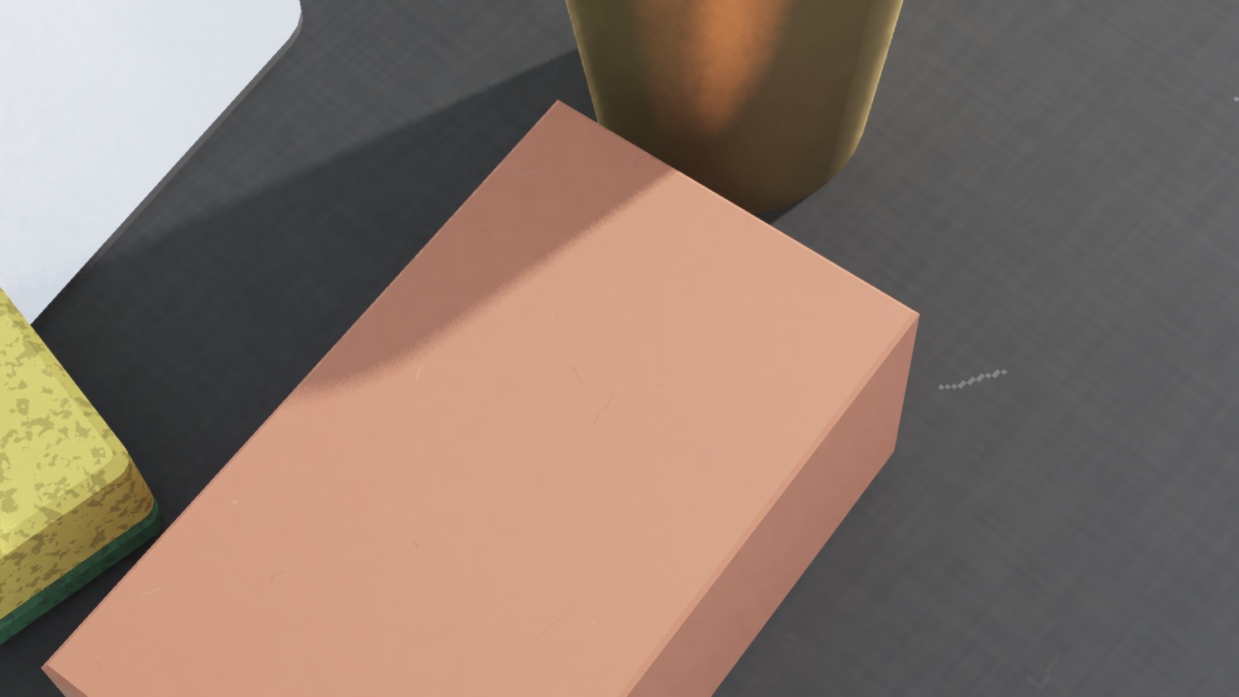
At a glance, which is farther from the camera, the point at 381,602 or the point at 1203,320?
the point at 1203,320

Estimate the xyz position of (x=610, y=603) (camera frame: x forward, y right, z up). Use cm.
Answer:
(27.3, -0.1, -3.5)

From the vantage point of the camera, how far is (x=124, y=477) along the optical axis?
0.310 m

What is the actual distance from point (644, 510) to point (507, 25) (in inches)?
5.29

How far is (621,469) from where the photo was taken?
28.2 cm

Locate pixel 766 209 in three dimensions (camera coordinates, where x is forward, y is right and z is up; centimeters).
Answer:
(35.8, 2.6, 2.5)

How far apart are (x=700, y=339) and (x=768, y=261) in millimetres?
17

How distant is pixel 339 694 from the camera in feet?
0.879

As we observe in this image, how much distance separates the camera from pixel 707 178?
347 millimetres

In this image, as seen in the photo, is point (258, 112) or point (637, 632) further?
point (258, 112)

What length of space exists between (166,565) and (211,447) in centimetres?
6.4

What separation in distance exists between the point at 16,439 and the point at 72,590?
2.9cm

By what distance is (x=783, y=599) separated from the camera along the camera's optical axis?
32.3 centimetres

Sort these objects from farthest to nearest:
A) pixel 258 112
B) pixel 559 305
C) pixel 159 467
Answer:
1. pixel 258 112
2. pixel 159 467
3. pixel 559 305

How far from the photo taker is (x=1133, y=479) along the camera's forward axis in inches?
13.02

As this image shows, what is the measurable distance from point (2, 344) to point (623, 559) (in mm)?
112

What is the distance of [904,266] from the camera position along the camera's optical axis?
35.2 cm

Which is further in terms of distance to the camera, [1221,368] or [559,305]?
[1221,368]

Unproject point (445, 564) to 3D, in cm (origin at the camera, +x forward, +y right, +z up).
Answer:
(27.6, -2.4, -3.0)

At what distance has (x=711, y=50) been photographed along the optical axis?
30.7 cm

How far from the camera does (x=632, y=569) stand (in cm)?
27.5

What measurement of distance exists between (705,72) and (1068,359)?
8.3 centimetres

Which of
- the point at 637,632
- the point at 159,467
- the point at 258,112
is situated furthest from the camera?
the point at 258,112
